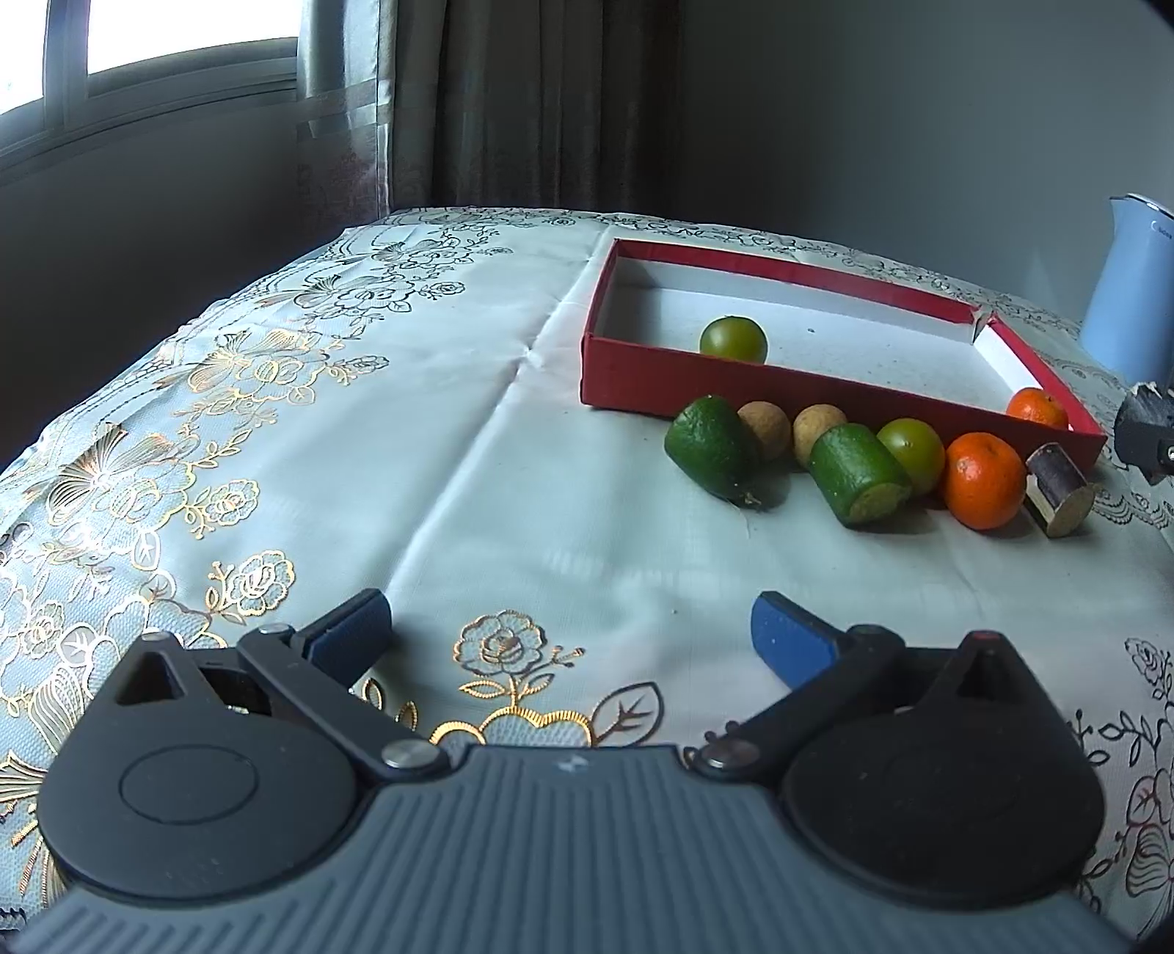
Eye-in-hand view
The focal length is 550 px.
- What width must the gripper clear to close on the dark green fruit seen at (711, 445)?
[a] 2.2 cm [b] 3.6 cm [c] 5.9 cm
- b
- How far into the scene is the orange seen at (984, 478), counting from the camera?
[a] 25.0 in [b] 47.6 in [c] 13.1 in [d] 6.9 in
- d
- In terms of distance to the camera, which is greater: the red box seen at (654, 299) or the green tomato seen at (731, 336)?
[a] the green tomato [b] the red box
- b
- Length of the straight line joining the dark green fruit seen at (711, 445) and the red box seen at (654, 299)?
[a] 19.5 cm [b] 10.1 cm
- a
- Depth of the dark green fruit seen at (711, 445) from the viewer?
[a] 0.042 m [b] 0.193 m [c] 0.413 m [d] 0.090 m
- b
